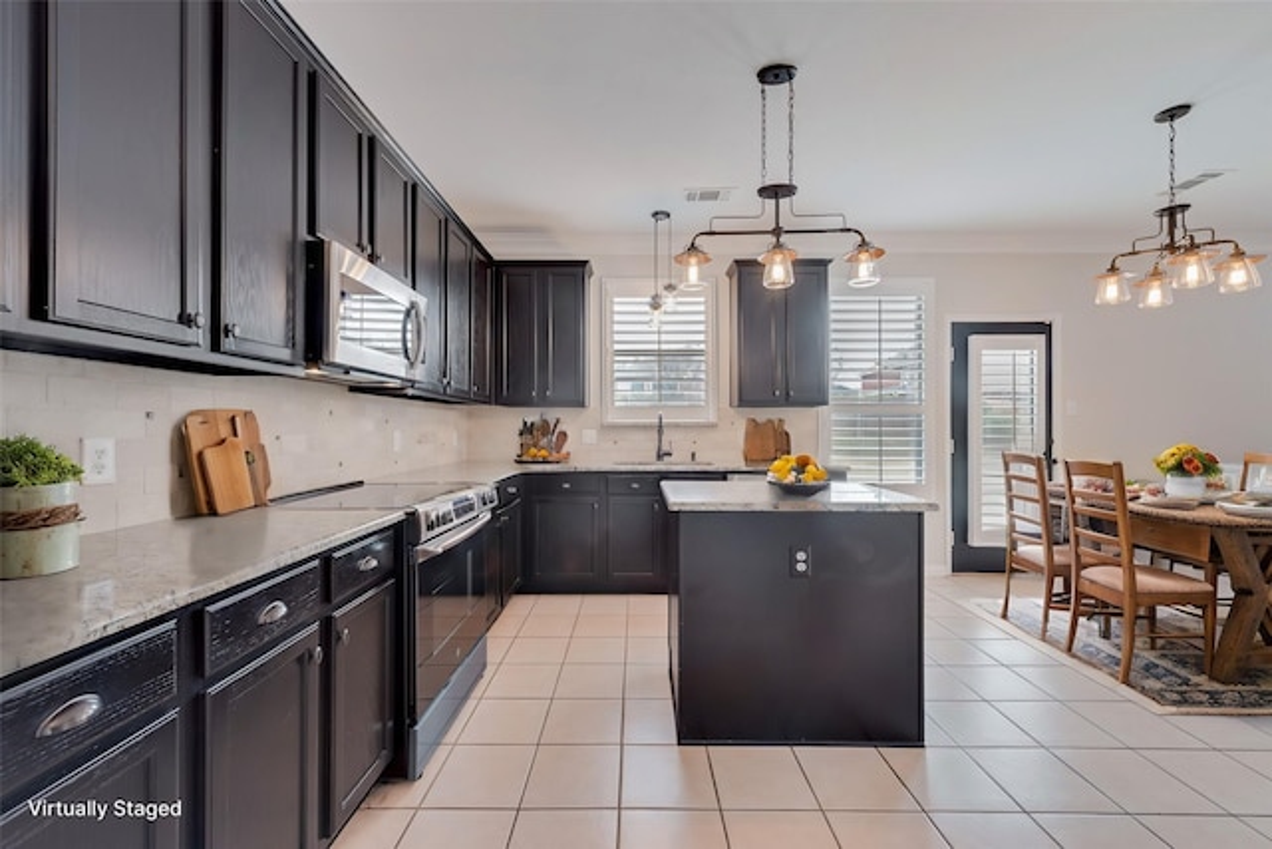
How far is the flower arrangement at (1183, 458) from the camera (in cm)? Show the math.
Opposite edges: (1153, 460), (1220, 462)
Real span ≈ 36.1 cm
Apparent span = √((1220 − 1153)² + (462 − 460)²) = 67 px
Focal length ≈ 580 px
Distance = focal length × real span / apparent span = 580 × 36.1 / 67 = 312.5 cm
